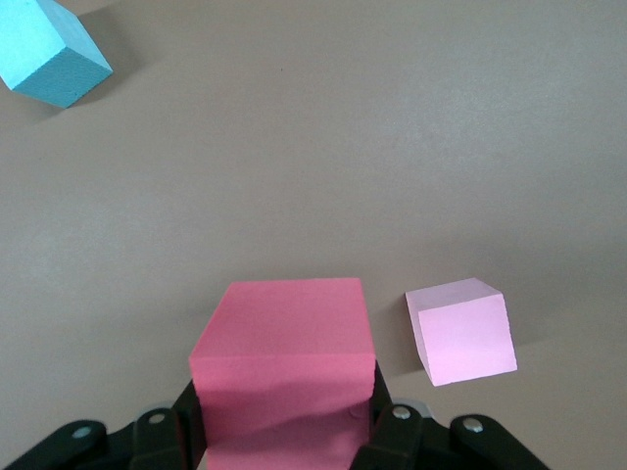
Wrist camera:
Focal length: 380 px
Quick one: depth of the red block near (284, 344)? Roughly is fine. Approx. 0.12 m
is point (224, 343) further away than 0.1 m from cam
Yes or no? Yes
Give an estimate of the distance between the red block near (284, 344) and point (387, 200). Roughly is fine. Approx. 0.23 m
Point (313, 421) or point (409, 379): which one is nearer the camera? Point (313, 421)
